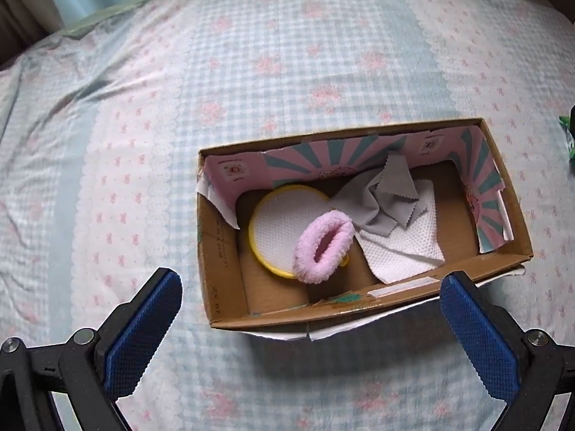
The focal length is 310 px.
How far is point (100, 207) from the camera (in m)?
0.38
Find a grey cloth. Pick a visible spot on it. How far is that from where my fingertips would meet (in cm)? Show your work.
Where the fingertips would meet: at (312, 264), depth ≈ 13.1 cm
Grey cloth: at (380, 200), depth ≈ 35.8 cm
Ahead = object depth − fingertip depth = 35.8 − 13.1 = 22.7 cm
Right of the fingertips ≈ 8.0 cm
Down from the fingertips ≈ -1.6 cm
Total distance = √(ahead² + right² + down²) = √(22.7² + 8.0² + (-1.6)²) = 24.1 cm
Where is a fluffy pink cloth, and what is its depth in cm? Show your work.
Position in the image: (321, 247)
Edge pixels: (301, 281), (342, 212)
Apparent span = √((342 − 301)² + (281 − 212)²) = 80 px
Actual span ≈ 8.0 cm
Distance from the camera = focal length × actual span / apparent span = 310 × 8.0 / 80 = 31.0 cm
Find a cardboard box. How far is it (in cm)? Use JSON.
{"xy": [243, 297], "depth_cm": 31.5}
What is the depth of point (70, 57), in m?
0.52
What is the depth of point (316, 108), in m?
0.43
